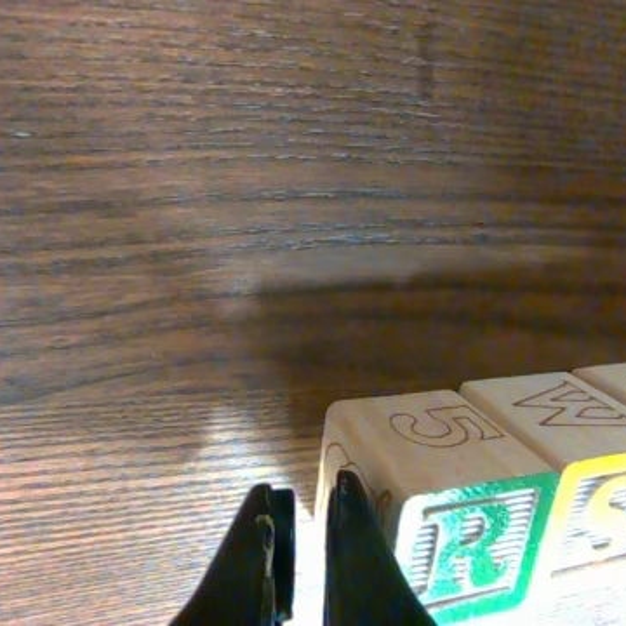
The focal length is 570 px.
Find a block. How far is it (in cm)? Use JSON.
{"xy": [459, 486], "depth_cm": 8.7}
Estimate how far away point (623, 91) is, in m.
0.110
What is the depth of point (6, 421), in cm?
9.3
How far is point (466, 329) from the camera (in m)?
0.117
